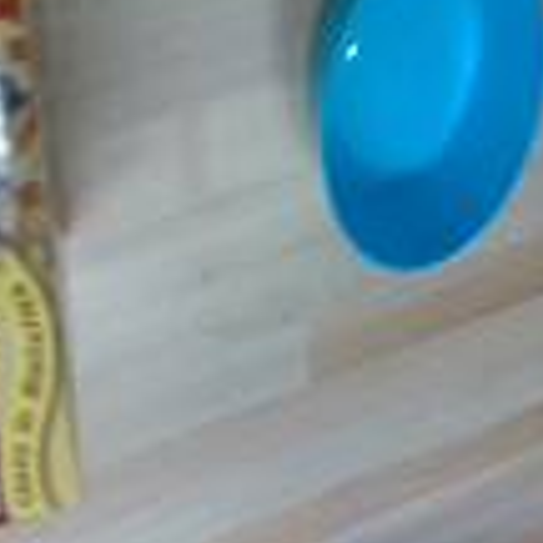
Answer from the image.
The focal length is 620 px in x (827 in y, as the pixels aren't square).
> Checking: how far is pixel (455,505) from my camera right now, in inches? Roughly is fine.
Approx. 19 in.
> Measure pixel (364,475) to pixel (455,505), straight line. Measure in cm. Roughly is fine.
Approx. 9 cm.
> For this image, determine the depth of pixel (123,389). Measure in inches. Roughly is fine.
Approx. 14 in.
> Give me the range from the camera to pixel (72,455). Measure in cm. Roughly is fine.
Approx. 20 cm.
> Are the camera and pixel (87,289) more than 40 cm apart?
No.
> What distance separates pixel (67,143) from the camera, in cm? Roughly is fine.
Approx. 29 cm.
